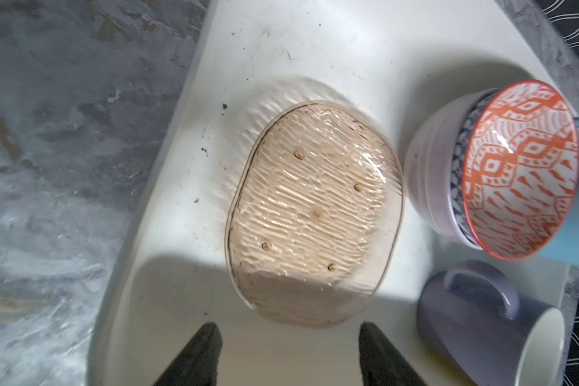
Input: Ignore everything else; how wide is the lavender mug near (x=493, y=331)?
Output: Somewhere near 8.1 cm.
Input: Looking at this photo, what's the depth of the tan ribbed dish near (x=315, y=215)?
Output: Close to 20.2 cm.
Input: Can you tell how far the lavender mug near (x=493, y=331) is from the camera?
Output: The lavender mug near (x=493, y=331) sits about 20.9 cm away.
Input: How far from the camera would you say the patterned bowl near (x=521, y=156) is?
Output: It's 22.0 cm away.
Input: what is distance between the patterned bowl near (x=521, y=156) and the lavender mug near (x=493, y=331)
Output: 13.9 cm
